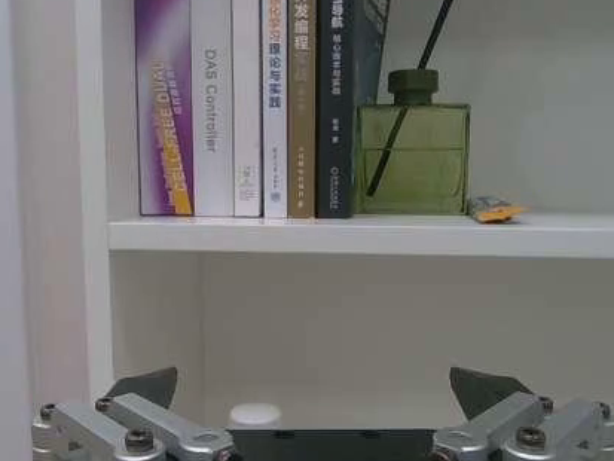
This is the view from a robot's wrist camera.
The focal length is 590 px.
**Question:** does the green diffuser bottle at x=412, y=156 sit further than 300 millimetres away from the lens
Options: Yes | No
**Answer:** Yes

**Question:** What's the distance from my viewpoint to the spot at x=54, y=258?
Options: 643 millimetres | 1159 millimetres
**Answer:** 643 millimetres

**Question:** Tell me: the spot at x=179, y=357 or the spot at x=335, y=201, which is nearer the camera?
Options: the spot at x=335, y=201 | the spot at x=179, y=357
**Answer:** the spot at x=335, y=201

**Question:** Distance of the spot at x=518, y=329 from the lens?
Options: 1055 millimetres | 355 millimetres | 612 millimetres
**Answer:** 612 millimetres

